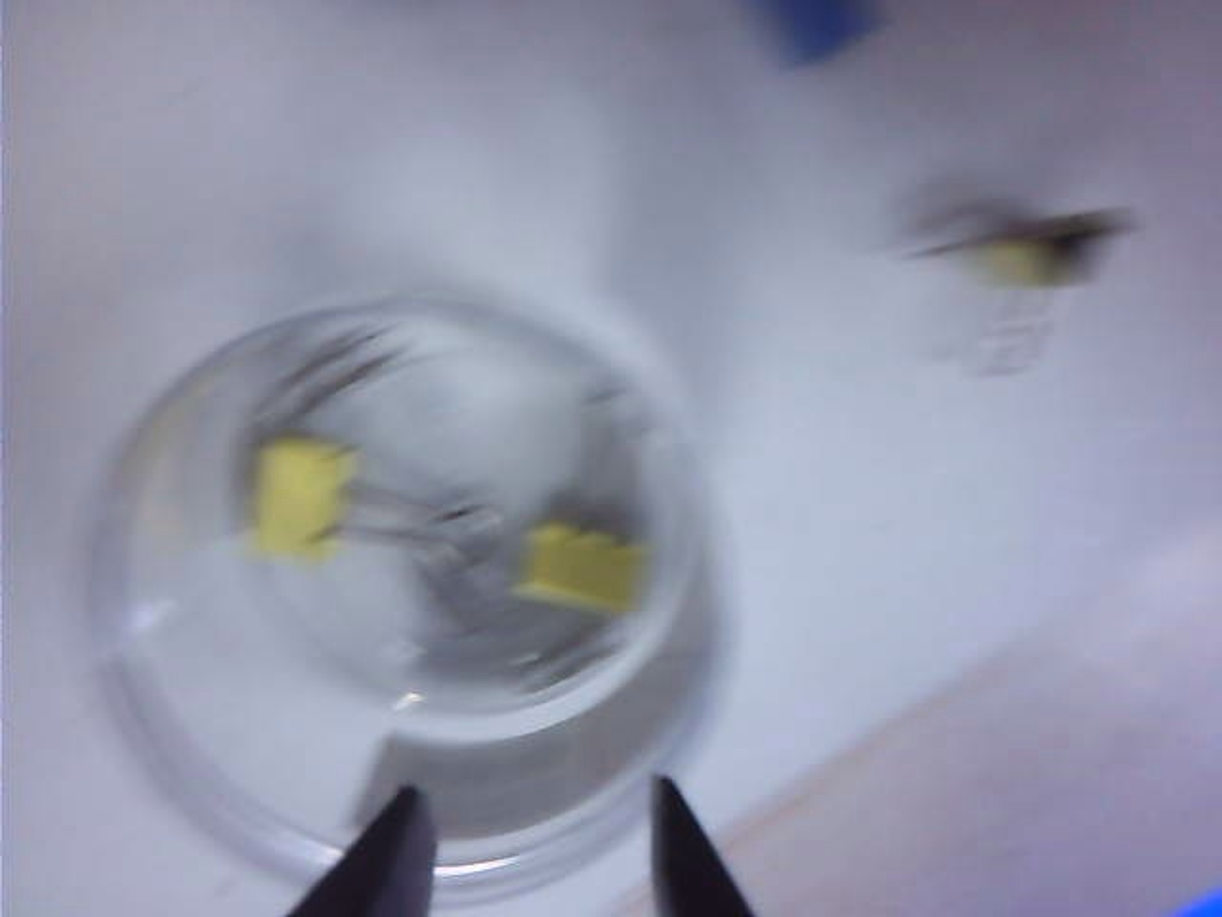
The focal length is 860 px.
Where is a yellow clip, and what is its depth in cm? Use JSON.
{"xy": [298, 501], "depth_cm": 18.2}
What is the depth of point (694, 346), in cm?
19.0
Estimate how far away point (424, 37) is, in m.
0.175
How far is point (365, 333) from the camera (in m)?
0.184
